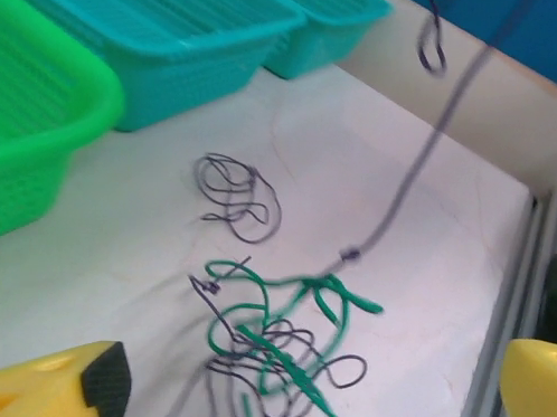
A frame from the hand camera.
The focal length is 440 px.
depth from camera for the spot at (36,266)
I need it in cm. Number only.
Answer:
27.9
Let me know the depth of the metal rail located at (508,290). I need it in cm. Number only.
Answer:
42.0
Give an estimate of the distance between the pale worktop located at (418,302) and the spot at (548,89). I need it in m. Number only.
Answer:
0.437
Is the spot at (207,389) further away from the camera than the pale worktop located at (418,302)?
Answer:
No
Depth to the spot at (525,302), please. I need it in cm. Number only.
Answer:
41.6
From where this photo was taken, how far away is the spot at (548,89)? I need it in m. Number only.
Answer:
0.602
